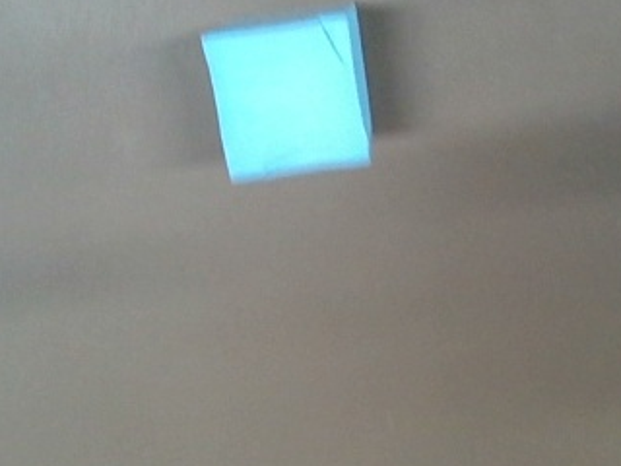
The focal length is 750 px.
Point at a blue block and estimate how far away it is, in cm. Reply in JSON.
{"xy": [288, 76], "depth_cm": 30.6}
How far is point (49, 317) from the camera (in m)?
0.410
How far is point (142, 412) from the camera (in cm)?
43.3
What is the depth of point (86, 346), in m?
0.417
